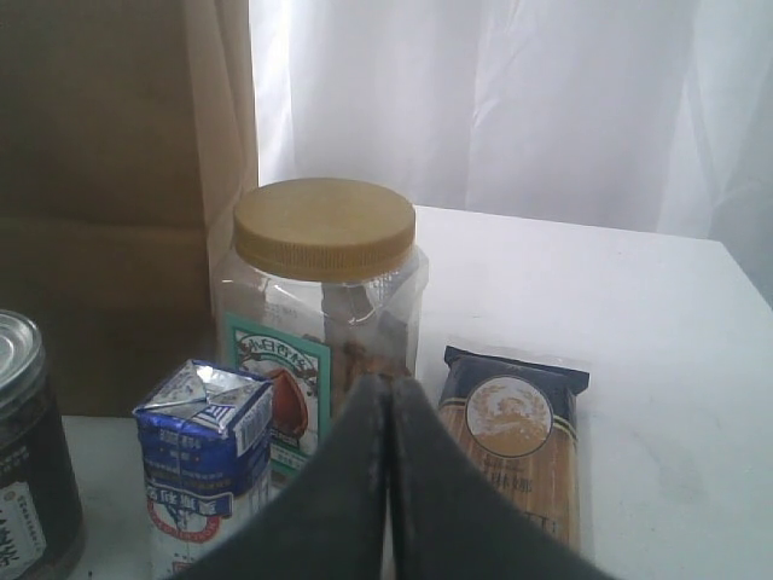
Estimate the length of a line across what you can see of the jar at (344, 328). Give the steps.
Actual size ≈ 10.8 cm
Edge pixels: (218, 328), (417, 328)
Size in pixels = 417 − 218 = 199 px
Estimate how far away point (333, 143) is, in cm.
81.3
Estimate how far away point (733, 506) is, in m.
0.352
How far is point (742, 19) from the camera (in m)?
0.639
